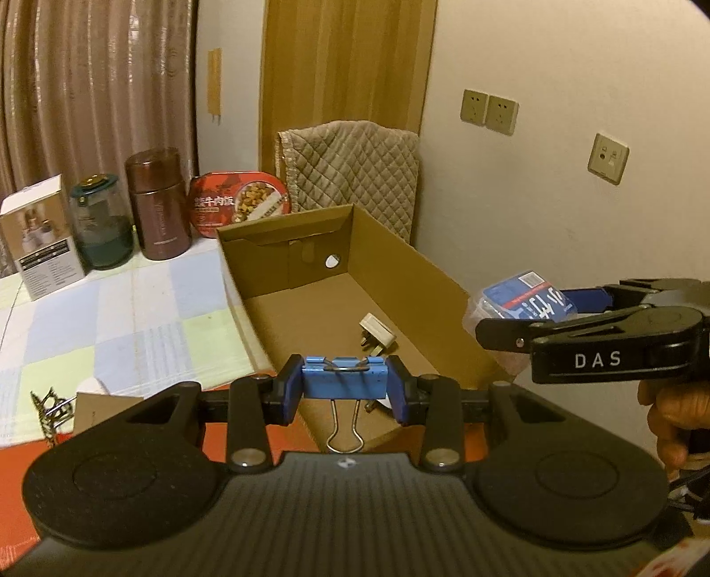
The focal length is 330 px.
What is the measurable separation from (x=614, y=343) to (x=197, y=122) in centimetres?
147.7

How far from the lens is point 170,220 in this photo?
53.4 cm

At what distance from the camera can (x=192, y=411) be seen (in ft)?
0.26

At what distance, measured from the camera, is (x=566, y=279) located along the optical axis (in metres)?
0.69

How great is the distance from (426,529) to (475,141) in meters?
0.92

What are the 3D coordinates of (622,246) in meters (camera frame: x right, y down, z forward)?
(0.604, -0.081, 0.540)

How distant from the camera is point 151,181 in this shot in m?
0.48

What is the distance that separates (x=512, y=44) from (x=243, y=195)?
2.396 ft

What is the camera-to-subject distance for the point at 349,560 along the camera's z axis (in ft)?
0.12

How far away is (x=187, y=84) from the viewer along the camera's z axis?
108.3 cm

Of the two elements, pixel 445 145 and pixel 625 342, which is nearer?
pixel 625 342

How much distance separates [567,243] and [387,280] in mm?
510

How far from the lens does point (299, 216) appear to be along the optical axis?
45.6cm

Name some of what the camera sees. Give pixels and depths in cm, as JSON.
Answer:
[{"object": "cardboard box", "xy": [400, 275], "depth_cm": 43.9}, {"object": "blue binder clip", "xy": [344, 377], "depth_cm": 13.0}, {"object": "white plug", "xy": [377, 333], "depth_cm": 41.1}]

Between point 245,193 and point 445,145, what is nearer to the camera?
point 245,193

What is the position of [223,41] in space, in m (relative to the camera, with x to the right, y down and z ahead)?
(-0.364, -0.708, 0.736)

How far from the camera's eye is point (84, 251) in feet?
1.56
